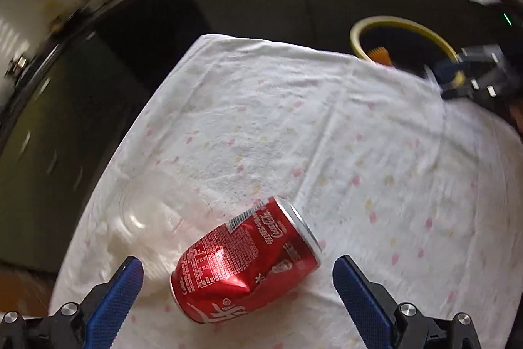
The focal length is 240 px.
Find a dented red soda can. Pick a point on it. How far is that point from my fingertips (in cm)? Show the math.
Where the fingertips would meet: at (234, 257), depth ~ 13.1 cm
Dented red soda can: at (248, 264), depth ~ 15.6 cm
Ahead = object depth - fingertip depth = 15.6 - 13.1 = 2.5 cm
Right of the fingertips ~ 1.0 cm
Down from the fingertips ~ 1.2 cm
Straight-line distance = sqrt(ahead**2 + right**2 + down**2) = sqrt(2.5**2 + 1.0**2 + 1.2**2) = 2.9 cm
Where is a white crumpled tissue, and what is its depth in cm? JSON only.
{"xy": [129, 244], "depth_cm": 22.0}
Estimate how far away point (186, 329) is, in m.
0.209
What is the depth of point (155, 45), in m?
0.912
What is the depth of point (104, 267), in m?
0.264
